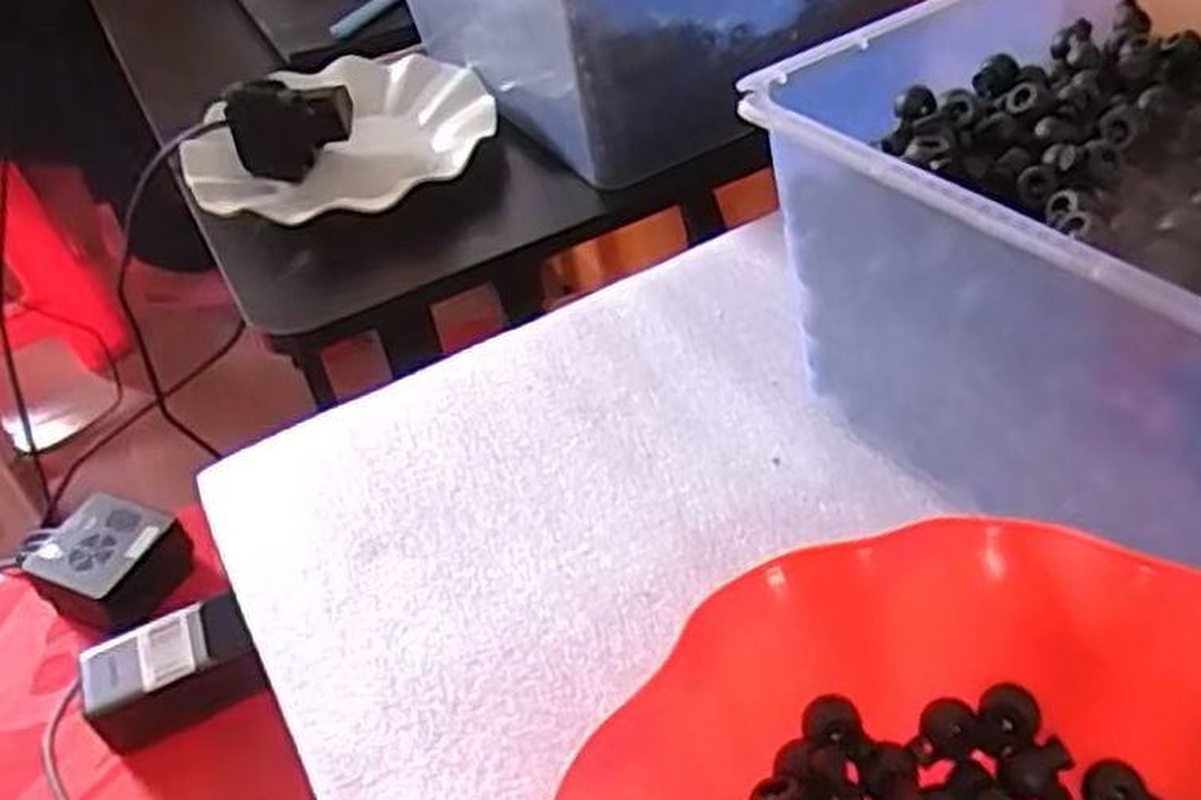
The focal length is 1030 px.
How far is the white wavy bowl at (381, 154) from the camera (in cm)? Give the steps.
Endpoints: (179, 164), (498, 117)
Actual size ≈ 20.4 cm
Apparent size = sqrt((498 - 179)^2 + (164 - 117)^2) = 322 px
Depth = focal length * actual size / apparent size = 1030 * 20.4 / 322 = 65.3 cm
